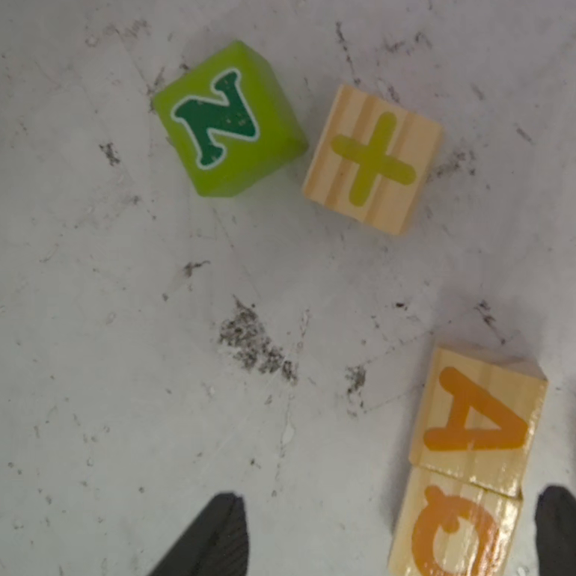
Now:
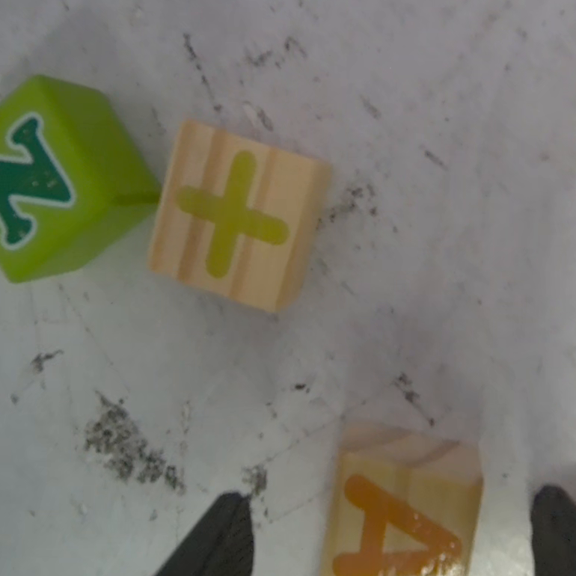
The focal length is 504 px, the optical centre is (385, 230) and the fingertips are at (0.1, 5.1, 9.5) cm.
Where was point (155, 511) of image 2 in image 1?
[270, 396]
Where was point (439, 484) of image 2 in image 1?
[514, 379]
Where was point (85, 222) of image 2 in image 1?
[262, 154]
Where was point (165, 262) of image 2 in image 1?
[317, 191]
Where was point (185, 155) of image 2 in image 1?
[342, 111]
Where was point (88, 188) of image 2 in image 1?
[269, 128]
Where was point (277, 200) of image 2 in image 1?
[409, 151]
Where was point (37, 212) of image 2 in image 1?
[228, 143]
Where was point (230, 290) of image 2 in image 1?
[365, 217]
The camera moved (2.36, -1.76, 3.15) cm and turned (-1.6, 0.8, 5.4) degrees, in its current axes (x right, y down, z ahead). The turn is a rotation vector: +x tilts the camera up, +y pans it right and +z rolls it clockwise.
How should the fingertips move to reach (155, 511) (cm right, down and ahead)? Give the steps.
Match in image 1: (270, 396)
Lens distortion: small
Without the rotation = (270, 396) rotated by (1.6, -0.8, -5.4) degrees = (279, 391)
Disparity in x = 279 - 155 = 124 px
Pixels from centre = 279 - 385 = -106 px
Depth = (focal length · move right - pixels from centre · move ahead) / disparity = (504 · 2.36 - (-106) · 3.15) / 124 = (1189.44 - (-333.9)) / 124 = 1523.34 / 124 = 12.3 cm
Right of the camera ≈ -5.6 cm
Down from the camera ≈ 6.4 cm
From the fingertips = (right, down, depth) - fingertips = (-5.6, 6.4, 12.3) - (0.1, 5.1, 9.5) = (-5.7, 1.3, 2.8) cm
Between the fingers? no
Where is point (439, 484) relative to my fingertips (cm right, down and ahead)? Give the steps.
Match in image 1: (514, 379)
Lens distortion: small
Without the rotation = (514, 379) rotated by (1.6, -0.8, -5.4) degrees = (518, 351)
Disparity in y = 351 - 484 = -133 px
Pixels from centre = 351 - 230 = 121 px
Depth = (focal length · move down - pixels from centre · move ahead) / disparity = (504 · (-1.76) - 121 · 3.15) / (-133) = (-887.04 - 381.15) / (-133) = -1268.19 / (-133) = 9.5 cm
Right of the camera ≈ 1.0 cm
Down from the camera ≈ 4.5 cm
From the fingertips = (right, down, depth) - fingertips = (1.0, 4.5, 9.5) - (0.1, 5.1, 9.5) = (0.9, -0.6, 0.0) cm
Between the fingers? yes
